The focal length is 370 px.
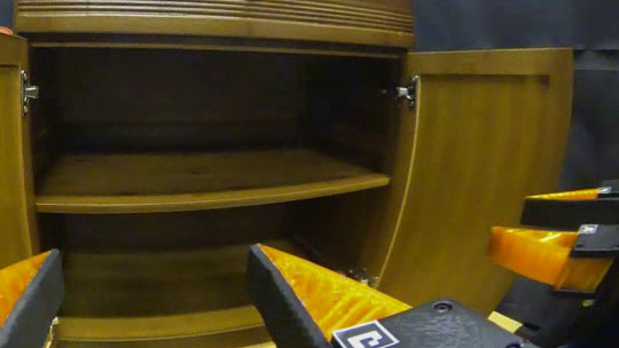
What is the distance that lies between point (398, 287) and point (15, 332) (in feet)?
2.048

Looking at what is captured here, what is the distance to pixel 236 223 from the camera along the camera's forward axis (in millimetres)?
905

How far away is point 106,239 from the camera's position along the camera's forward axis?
2.477 ft

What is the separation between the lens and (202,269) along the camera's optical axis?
762 millimetres

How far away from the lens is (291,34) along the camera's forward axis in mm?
425

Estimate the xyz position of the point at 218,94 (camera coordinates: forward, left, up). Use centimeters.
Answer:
(78.4, 20.2, 20.2)

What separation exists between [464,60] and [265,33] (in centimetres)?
28.7

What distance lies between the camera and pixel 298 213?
0.929 meters

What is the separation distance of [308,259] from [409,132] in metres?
0.432

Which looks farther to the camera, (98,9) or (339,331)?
(98,9)

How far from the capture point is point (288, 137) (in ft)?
2.965

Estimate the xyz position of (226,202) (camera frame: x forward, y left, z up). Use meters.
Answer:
(0.464, 0.104, -0.042)

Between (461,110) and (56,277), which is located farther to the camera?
(461,110)

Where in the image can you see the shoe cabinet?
(211, 9)

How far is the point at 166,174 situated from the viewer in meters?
0.537

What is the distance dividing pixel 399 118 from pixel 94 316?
0.626 meters

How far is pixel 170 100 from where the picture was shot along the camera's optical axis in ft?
2.411

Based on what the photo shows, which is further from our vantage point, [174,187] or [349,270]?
[349,270]
